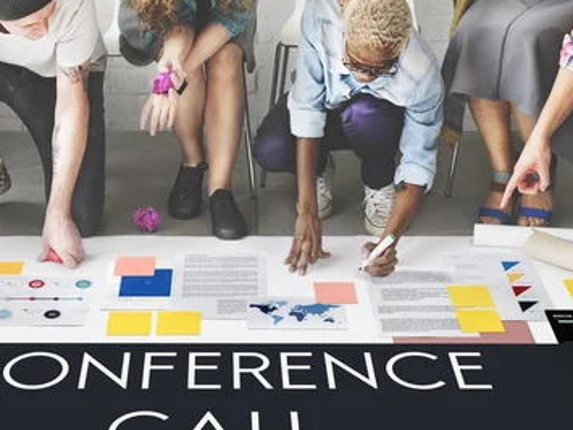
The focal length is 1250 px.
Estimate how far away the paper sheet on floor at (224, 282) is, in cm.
367.8
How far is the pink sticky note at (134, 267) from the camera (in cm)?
377.1
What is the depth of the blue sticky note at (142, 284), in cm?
366.4
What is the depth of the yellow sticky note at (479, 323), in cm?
349.6
